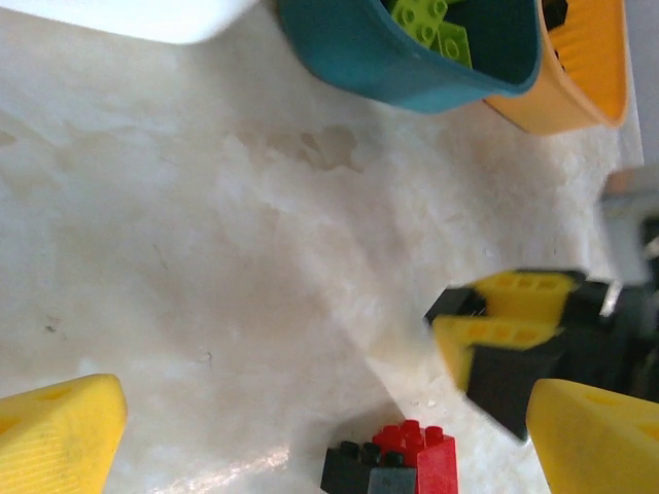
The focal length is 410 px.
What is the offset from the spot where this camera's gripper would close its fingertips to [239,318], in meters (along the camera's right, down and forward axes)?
(-0.038, -0.004, 0.088)

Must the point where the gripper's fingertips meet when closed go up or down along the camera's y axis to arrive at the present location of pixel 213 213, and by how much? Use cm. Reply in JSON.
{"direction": "up", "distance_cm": 5.1}

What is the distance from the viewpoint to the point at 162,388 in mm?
159

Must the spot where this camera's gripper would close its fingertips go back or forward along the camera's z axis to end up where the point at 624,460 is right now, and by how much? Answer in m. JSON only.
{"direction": "back", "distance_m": 0.028}

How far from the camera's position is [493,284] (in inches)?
9.21

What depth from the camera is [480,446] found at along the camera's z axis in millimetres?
279

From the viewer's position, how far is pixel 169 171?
169 millimetres

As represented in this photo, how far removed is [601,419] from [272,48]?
0.20 metres

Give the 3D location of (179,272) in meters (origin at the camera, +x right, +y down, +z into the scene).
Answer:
(-0.059, 0.009, 0.168)

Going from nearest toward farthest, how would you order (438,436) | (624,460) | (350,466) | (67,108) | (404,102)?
(624,460) < (67,108) < (350,466) < (438,436) < (404,102)

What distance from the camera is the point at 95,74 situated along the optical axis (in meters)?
0.16

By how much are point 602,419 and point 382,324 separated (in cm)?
16.5

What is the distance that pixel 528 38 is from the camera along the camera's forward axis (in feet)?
0.81

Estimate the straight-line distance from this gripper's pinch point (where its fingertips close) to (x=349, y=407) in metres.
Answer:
0.13

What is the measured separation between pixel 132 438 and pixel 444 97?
223mm

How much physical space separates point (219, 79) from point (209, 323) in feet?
0.37

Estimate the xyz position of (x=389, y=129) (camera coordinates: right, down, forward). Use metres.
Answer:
(0.042, -0.077, 0.255)

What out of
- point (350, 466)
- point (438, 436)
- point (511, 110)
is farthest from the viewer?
point (511, 110)

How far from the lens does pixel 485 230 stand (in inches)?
12.21

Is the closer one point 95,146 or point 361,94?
point 95,146

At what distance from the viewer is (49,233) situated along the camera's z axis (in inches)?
5.58

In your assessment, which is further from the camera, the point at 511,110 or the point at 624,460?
the point at 511,110

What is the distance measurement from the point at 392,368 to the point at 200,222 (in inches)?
5.43

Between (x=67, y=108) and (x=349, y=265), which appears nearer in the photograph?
(x=67, y=108)

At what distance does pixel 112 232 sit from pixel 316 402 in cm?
12.3

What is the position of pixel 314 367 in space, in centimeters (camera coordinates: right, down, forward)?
(-0.4, 5.9, 20.3)

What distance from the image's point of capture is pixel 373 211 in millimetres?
239
